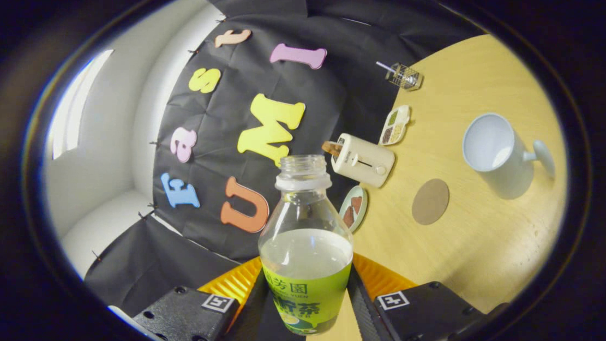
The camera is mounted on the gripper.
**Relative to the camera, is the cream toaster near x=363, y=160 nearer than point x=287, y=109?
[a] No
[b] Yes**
b

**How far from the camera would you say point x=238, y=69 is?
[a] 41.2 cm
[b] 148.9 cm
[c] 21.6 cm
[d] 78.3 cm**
d

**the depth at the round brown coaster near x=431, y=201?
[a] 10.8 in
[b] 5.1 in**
a

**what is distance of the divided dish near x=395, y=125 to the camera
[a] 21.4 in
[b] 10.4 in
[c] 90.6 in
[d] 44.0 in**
a

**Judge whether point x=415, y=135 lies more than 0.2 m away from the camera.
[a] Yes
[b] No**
a

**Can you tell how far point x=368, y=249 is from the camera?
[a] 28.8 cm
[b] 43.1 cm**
b

